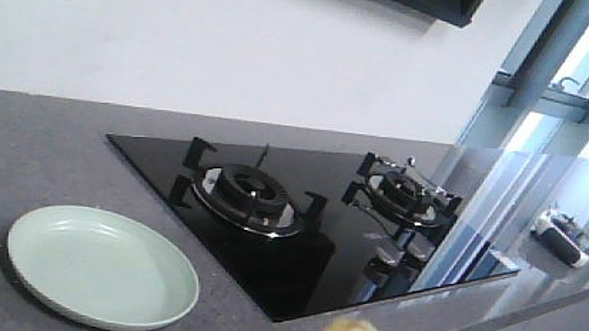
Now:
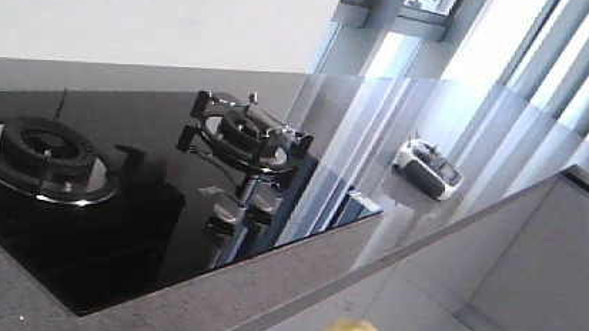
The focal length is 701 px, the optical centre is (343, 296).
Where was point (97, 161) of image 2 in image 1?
[287, 204]
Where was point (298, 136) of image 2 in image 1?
[449, 197]
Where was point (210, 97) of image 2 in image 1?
[376, 159]
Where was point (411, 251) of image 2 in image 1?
[544, 310]
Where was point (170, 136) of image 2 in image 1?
[338, 189]
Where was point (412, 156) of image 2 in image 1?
[551, 224]
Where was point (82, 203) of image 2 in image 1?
[273, 235]
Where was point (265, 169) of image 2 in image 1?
[417, 223]
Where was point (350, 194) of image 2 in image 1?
[488, 252]
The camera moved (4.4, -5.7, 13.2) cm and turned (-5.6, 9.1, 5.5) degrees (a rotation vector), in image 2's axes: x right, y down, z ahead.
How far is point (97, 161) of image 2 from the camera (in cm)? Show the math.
In image 1: (287, 204)
Lens distortion: small
With the camera's turn undone = (287, 204) rotated by (5.6, -9.1, -5.5) degrees = (158, 141)
Parallax in x = 158 - 97 = 61 px
Pixels from centre = 158 - 343 = -185 px
Depth = (focal length · move right - pixels from centre · move ahead) / parallax = (701 · 4.4 - (-185) · 13.2) / 61 = (3084.4 - (-2442)) / 61 = 5526.4 / 61 = 90.6 cm
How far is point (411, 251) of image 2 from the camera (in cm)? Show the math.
In image 1: (544, 310)
Lens distortion: small
With the camera's turn undone = (544, 310) rotated by (5.6, -9.1, -5.5) degrees = (426, 228)
Parallax in y = 228 - 251 = -23 px
Pixels from centre = 228 - 296 = -68 px
Depth = (focal length · move down - pixels from centre · move ahead) / parallax = (701 · (-5.7) - (-68) · 13.2) / (-23) = (-3995.7 - (-897.6)) / (-23) = -3098.1 / (-23) = 134.7 cm
